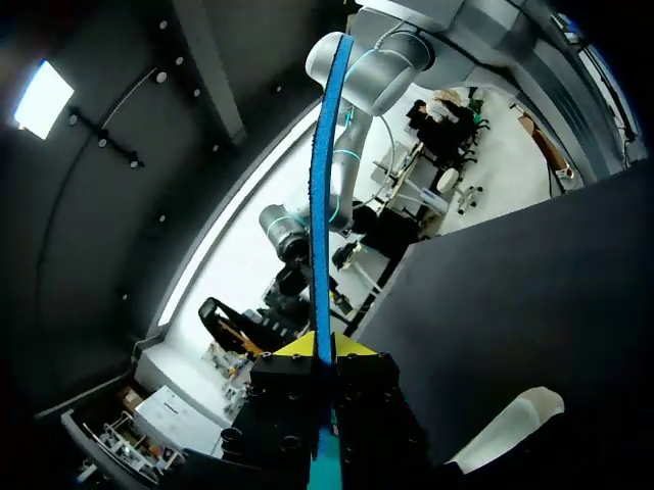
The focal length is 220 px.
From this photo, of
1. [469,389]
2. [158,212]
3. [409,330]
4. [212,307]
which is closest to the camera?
[469,389]

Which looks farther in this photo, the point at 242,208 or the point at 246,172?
the point at 242,208

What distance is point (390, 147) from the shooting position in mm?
3504

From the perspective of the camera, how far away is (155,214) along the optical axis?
2419mm

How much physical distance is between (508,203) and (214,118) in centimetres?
335.4

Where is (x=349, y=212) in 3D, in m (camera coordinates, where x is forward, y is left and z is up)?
(0.628, -0.072, 0.111)

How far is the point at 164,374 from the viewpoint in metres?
2.185

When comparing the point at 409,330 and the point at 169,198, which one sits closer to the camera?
the point at 409,330

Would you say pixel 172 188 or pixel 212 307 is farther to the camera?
pixel 172 188

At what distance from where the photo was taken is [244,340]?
88.07 inches

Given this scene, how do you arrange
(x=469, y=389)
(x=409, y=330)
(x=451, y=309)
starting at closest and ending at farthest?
(x=469, y=389)
(x=451, y=309)
(x=409, y=330)

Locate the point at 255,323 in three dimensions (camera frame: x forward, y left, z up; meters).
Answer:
(2.416, 0.839, -0.879)

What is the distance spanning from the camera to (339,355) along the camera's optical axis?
3.44 inches

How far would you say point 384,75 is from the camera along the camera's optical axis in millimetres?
254

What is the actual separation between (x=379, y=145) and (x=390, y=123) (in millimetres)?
699

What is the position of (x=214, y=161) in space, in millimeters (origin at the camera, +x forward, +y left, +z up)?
(2880, 1756, 1398)

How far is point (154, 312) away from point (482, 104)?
24.942 ft

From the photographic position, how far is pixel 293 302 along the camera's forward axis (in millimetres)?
2686

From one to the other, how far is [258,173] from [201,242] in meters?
1.305

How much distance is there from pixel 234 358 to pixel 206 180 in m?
2.800

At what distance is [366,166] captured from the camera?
3.407 meters

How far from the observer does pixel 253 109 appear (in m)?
2.946

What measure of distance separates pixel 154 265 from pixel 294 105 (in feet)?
11.729
